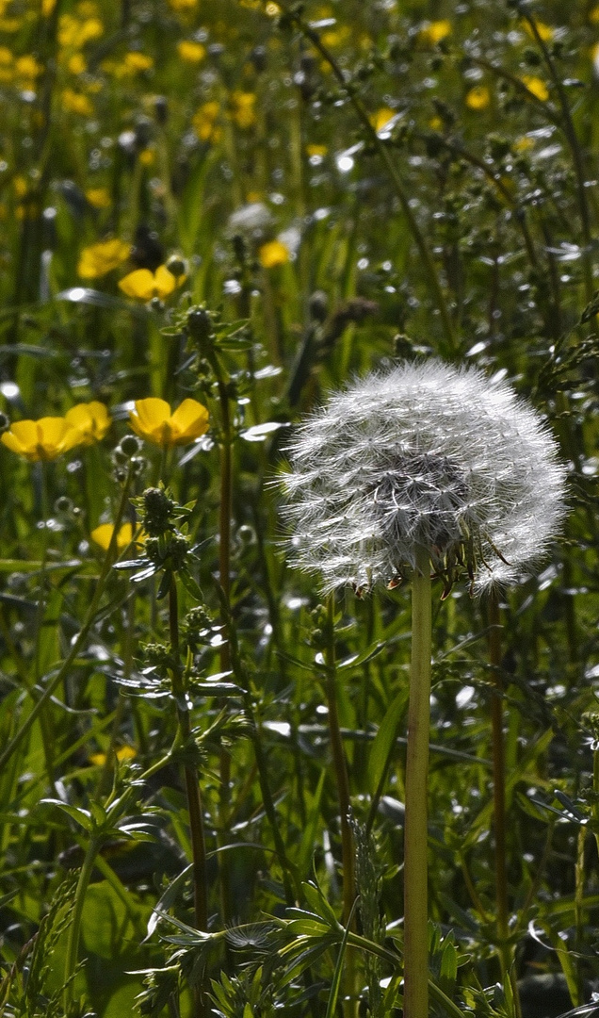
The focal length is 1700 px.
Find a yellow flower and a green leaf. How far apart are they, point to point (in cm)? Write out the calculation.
Yellow flower: at (169, 422), depth ≈ 38.2 cm
Green leaf: at (385, 740), depth ≈ 37.6 cm
Gap across the image ≈ 8.6 cm
Depth gap = 38.2 − 37.6 = 0.6 cm
Distance = √(gap across the image² + depth gap²) = √(8.6² + 0.6²) = 8.6 cm
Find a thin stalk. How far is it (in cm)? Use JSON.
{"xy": [226, 622], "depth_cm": 35.0}
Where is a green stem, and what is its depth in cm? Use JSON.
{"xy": [499, 780], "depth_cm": 38.9}
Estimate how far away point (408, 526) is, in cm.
31.9
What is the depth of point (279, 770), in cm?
45.9
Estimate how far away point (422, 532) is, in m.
0.32
